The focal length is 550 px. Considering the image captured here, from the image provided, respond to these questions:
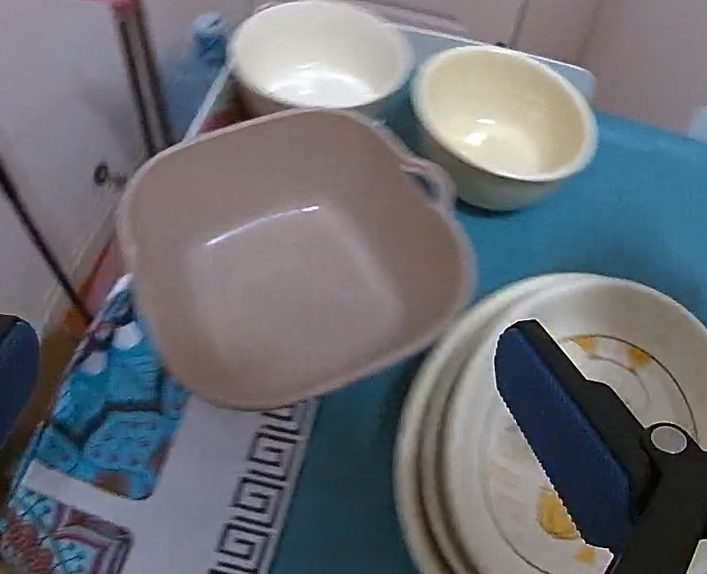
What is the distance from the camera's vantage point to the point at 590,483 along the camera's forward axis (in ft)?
0.261

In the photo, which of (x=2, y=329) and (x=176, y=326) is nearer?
(x=2, y=329)

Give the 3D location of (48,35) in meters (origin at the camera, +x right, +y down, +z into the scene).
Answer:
(-0.504, -0.409, 0.732)

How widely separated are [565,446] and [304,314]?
0.232 m

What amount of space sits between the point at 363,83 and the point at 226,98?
0.106 meters

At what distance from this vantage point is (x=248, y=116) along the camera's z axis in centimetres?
36.7

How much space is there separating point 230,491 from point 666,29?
1.047 metres

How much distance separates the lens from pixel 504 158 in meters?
0.377

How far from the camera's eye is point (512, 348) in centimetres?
11.0

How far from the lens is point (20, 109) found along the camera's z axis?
74.0 cm

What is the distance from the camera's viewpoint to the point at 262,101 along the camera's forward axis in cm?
33.8

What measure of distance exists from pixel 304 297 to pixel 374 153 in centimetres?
9.3

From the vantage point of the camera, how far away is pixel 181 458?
266 mm

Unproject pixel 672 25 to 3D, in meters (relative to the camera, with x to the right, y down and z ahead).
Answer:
(0.621, -0.441, 0.804)

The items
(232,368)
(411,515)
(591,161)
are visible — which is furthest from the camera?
(591,161)

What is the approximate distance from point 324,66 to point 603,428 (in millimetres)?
364

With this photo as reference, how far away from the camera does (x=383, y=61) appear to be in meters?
0.376

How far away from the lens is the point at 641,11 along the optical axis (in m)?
0.961

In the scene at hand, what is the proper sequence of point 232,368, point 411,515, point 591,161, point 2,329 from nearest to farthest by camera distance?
point 2,329
point 411,515
point 232,368
point 591,161

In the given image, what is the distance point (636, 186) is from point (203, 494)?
374mm

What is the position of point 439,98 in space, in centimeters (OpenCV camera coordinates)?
(6.1, -12.6, 35.6)

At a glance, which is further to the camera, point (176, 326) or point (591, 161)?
point (591, 161)

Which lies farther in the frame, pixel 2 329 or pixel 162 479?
pixel 162 479
